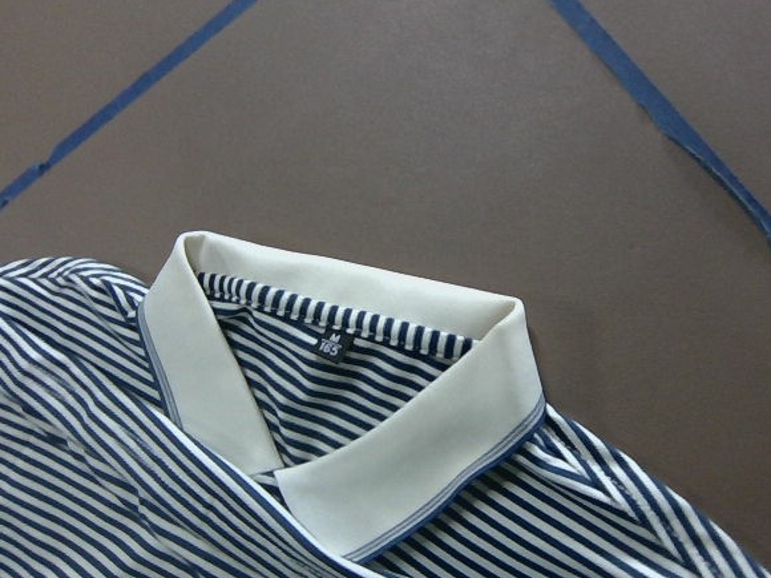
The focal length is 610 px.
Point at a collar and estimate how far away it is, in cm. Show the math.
Location: (359, 496)
Opposite edges: (305, 528), (362, 266)
Size in the image = sqrt((362 - 305)**2 + (528 - 266)**2) = 268 px
Physical size ~ 10.9 cm
Depth = focal length * physical size / size in the image = 610 * 10.9 / 268 = 24.8 cm
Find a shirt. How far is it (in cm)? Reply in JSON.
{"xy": [273, 423], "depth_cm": 26.5}
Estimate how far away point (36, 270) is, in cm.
31.1
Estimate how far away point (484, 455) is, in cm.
23.2
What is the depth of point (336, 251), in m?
0.278
